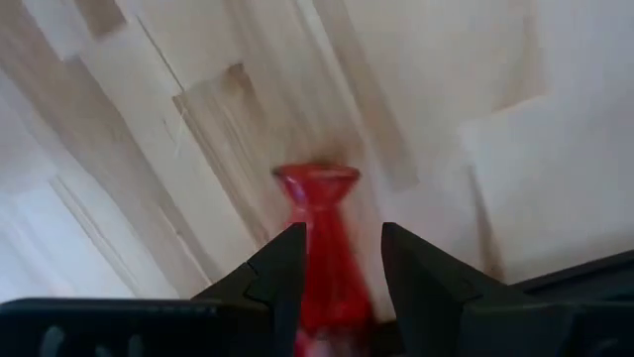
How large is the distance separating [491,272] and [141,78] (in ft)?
0.76

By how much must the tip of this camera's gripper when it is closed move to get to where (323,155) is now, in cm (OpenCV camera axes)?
(-0.8, -3.3, 6.7)

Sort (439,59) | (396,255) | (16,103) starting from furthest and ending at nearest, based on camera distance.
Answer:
(16,103) > (439,59) > (396,255)

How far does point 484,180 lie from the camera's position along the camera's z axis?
17.6cm

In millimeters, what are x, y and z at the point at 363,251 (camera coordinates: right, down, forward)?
(27, 43, 196)

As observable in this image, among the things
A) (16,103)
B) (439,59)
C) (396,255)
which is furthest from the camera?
(16,103)

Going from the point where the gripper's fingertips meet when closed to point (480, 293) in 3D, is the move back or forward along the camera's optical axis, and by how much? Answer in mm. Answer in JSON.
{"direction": "back", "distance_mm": 48}

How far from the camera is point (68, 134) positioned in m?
0.18

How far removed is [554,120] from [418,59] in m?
0.08

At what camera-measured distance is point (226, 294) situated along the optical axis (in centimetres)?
6.0

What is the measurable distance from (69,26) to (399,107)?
0.573 feet

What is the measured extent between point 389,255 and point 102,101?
17.5 cm

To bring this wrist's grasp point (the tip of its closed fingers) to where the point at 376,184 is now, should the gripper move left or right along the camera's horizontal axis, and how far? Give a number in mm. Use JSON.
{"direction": "right", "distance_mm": 22}

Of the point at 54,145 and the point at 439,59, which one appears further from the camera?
the point at 54,145

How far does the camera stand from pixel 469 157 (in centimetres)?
17.2

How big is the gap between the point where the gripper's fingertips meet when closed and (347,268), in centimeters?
8.0

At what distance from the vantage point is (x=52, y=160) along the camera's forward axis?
7.46 inches

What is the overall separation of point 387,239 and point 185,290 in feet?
0.56

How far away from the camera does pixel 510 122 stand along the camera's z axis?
0.16 metres

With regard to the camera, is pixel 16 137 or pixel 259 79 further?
pixel 16 137

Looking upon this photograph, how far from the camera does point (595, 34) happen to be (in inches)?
5.82

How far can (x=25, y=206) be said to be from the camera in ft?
0.66

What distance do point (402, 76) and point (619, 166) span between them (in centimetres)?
12.5

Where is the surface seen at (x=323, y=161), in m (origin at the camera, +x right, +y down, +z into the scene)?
(0.002, -0.011, 0.178)

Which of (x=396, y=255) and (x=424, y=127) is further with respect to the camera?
(x=424, y=127)

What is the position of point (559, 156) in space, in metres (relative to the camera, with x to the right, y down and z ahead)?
(0.127, -0.013, 0.168)

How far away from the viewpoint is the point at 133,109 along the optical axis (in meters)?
0.18
